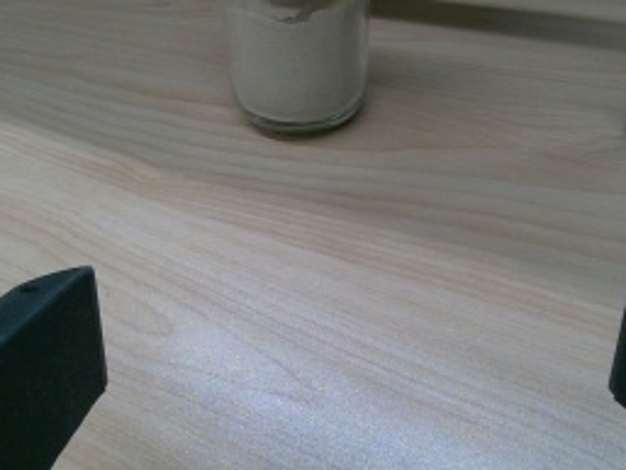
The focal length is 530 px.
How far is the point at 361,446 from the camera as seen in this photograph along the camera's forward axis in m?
0.133

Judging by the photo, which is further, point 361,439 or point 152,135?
point 152,135

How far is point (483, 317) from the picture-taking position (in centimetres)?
16.0

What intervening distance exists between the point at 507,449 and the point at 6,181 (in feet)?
0.700

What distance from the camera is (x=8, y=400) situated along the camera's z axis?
0.064 metres

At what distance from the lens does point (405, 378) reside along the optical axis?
0.147 m

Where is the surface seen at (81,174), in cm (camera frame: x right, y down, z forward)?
(-9.8, -2.6, 22.3)

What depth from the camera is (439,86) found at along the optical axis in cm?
26.5

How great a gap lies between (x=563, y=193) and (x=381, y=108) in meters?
0.092

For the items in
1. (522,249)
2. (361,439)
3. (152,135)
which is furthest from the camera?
(152,135)

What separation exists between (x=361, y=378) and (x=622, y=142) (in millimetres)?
161

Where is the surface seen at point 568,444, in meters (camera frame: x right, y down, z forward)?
(0.064, 0.052, 0.131)

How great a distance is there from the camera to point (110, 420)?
0.461 feet

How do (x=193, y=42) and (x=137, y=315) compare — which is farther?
(x=193, y=42)

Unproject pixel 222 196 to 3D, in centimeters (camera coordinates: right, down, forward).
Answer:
(-3.5, -1.5, 20.8)

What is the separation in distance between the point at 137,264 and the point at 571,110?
0.202 metres

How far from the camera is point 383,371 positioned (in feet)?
0.487

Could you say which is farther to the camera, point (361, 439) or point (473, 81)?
point (473, 81)

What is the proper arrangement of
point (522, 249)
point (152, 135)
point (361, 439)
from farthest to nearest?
point (152, 135), point (522, 249), point (361, 439)

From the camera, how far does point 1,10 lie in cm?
36.9

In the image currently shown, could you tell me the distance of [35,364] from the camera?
6.9 cm

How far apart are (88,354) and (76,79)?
0.247 metres

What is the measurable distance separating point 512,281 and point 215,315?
9.5 centimetres
